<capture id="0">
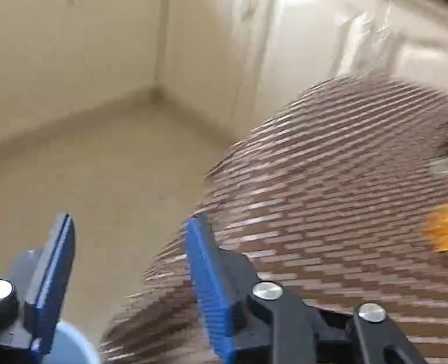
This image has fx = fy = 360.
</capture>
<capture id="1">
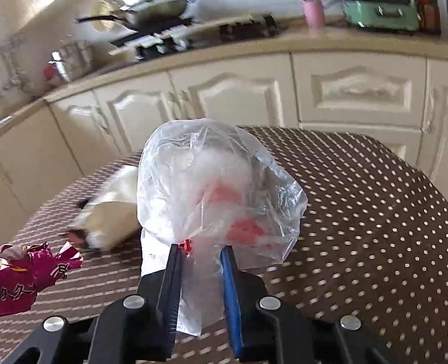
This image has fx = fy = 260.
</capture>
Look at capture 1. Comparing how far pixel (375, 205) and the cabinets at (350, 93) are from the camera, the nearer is pixel (375, 205).
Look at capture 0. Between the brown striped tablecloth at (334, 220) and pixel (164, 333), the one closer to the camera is the brown striped tablecloth at (334, 220).
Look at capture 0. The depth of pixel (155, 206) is 112.7 cm.
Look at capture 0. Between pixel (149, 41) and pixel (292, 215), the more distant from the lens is pixel (149, 41).
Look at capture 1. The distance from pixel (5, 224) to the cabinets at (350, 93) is 151.4 cm.
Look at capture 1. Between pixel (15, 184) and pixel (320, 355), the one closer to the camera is pixel (320, 355).
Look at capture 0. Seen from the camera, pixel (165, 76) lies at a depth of 146.7 cm.
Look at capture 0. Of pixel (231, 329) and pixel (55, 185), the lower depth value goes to pixel (231, 329).
